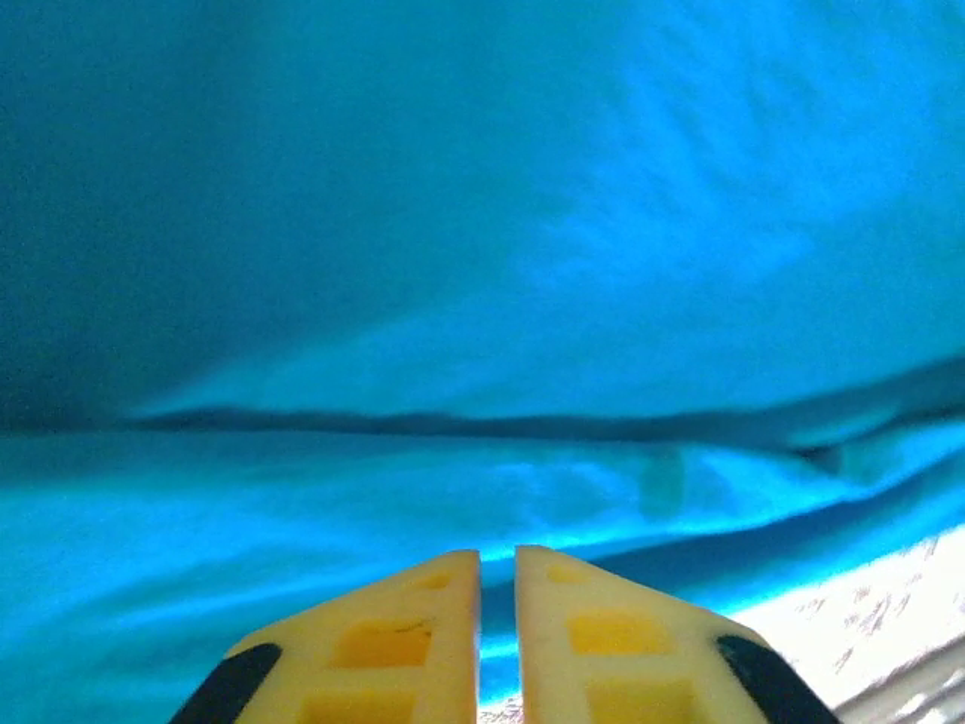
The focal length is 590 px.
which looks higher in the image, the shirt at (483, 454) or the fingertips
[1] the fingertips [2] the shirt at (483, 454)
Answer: [2]
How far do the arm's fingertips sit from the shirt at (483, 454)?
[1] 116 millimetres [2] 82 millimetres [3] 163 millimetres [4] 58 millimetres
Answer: [4]
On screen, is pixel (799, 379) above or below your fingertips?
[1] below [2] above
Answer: [2]
